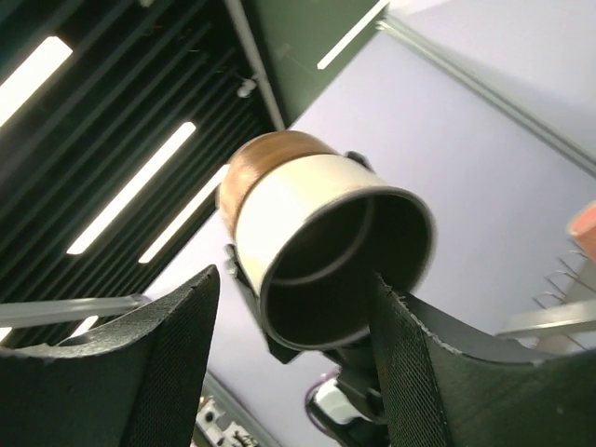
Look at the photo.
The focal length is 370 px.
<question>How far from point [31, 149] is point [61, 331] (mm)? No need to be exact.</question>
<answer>It comes to 1848 millimeters.</answer>
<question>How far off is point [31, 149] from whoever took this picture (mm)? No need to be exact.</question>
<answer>Somewhere near 1590 millimeters.</answer>
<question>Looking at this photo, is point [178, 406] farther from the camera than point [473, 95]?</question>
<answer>No</answer>
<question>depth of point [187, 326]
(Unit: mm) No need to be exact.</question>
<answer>It's about 96 millimeters away.</answer>
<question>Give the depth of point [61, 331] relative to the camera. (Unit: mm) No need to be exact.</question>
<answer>Point [61, 331] sits about 2836 millimeters away.</answer>
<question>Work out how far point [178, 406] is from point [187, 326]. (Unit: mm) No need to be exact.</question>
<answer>Around 19 millimeters.</answer>
